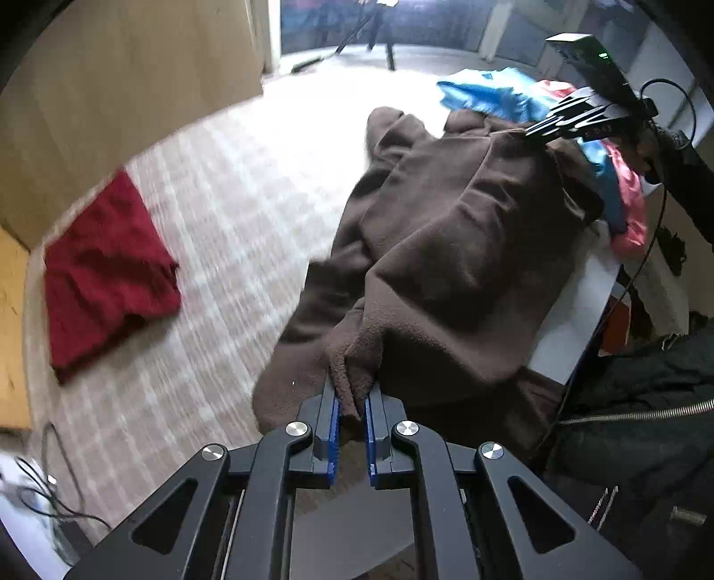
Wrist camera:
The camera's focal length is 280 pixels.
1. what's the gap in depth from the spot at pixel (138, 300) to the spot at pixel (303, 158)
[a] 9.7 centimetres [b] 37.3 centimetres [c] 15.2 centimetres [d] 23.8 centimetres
[a] 9.7 centimetres
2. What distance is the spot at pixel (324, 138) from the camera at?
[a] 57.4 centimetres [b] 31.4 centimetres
[b] 31.4 centimetres
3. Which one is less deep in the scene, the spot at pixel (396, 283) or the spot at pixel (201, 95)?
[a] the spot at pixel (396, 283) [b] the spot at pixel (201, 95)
[a] the spot at pixel (396, 283)
